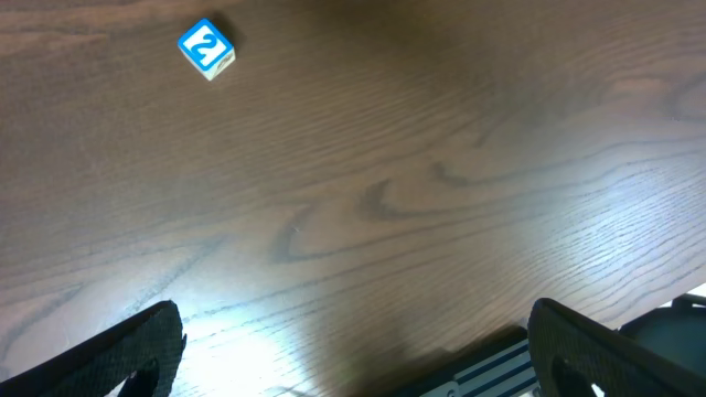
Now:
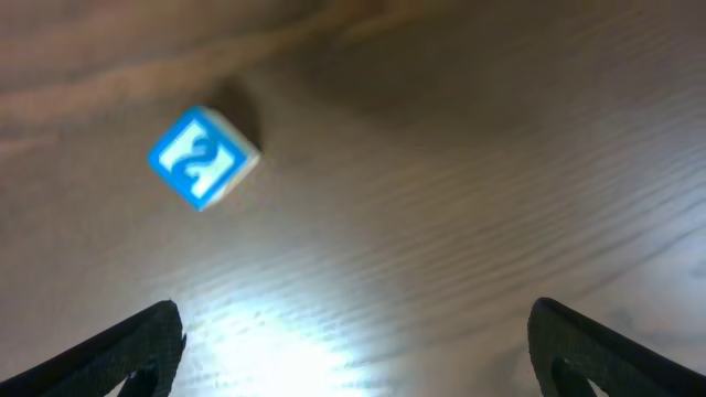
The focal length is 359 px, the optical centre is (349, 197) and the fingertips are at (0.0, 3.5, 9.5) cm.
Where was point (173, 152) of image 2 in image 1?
[191, 39]
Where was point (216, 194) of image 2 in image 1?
[214, 67]
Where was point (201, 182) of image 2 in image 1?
[207, 58]
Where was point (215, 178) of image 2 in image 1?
[215, 56]
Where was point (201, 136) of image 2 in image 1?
[208, 32]
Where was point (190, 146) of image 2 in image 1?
[201, 37]
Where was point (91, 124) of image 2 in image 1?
[132, 29]
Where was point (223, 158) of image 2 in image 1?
[220, 46]
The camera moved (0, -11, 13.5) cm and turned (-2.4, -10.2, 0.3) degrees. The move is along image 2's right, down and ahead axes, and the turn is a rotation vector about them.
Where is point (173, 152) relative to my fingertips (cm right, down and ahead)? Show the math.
Same point in image 1: (191, 39)
Lens distortion: small
Corrected for the turn = (191, 39) rotated by (2.4, 10.2, -0.3) degrees = (259, 31)
Parallax in y = 31 − 152 = -121 px
Pixels from centre = 31 − 197 = -166 px
Depth = (focal length × move down − pixels from centre × move ahead) ÷ parallax = (359 × (-11) − (-166) × 13.5) ÷ (-121) = (-3949 − (-2241)) ÷ (-121) = -1708 ÷ (-121) = 14.1 cm
Right of the camera = (x − centre x) × depth ÷ focal length = (173 − 349) × 14.1 ÷ 359 = -6.9 cm
Down from the camera = (y − centre y) × depth ÷ focal length = (152 − 197) × 14.1 ÷ 359 = -1.8 cm
Offset = (right, down, depth) − fingertips = (-6.9, -1.8, 14.1) − (0.0, 3.5, 9.5) = (-6.9, -5.3, 4.6) cm
Between the fingers? no
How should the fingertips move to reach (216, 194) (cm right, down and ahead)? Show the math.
Same point in image 1: (214, 67)
Lens distortion: small
Corrected for the turn = (214, 67) rotated by (2.4, 10.2, -0.3) degrees = (281, 57)
Parallax in y = 57 − 194 = -137 px
Pixels from centre = 57 − 197 = -140 px
Depth = (focal length × move down − pixels from centre × move ahead) ÷ parallax = (359 × (-11) − (-140) × 13.5) ÷ (-137) = (-3949 − (-1890)) ÷ (-137) = -2059 ÷ (-137) = 15.0 cm
Right of the camera = (x − centre x) × depth ÷ focal length = (216 − 349) × 15.0 ÷ 359 = -5.6 cm
Down from the camera = (y − centre y) × depth ÷ focal length = (194 − 197) × 15.0 ÷ 359 = -0.1 cm
Offset = (right, down, depth) − fingertips = (-5.6, -0.1, 15.0) − (0.0, 3.5, 9.5) = (-5.6, -3.6, 5.5) cm
Between the fingers? no
